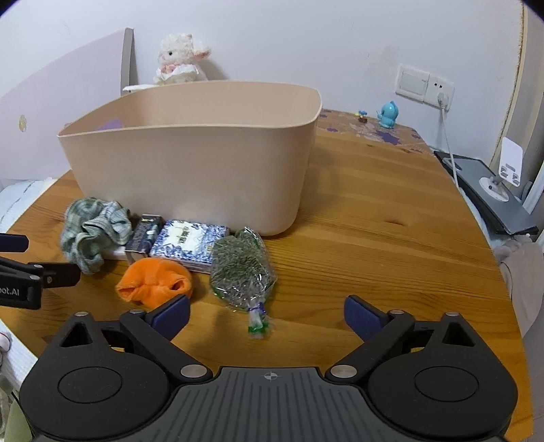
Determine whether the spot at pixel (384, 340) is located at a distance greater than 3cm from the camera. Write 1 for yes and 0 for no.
1
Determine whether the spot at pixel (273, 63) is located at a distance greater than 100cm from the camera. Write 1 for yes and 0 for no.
0
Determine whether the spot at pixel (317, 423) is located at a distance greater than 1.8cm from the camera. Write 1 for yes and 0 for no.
1
